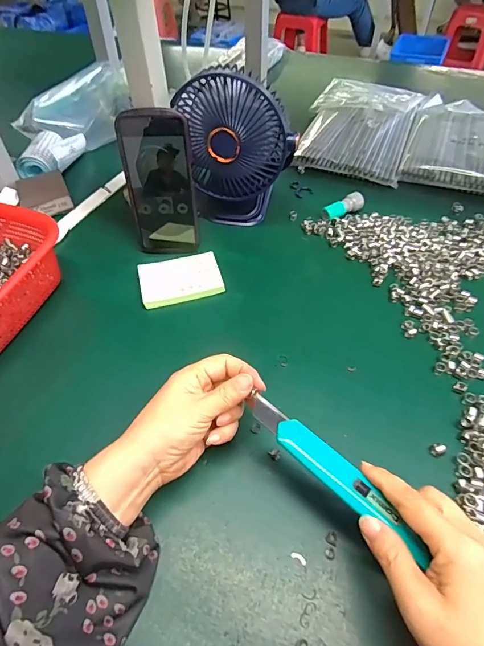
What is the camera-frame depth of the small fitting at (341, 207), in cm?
55.9
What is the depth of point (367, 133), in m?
0.702
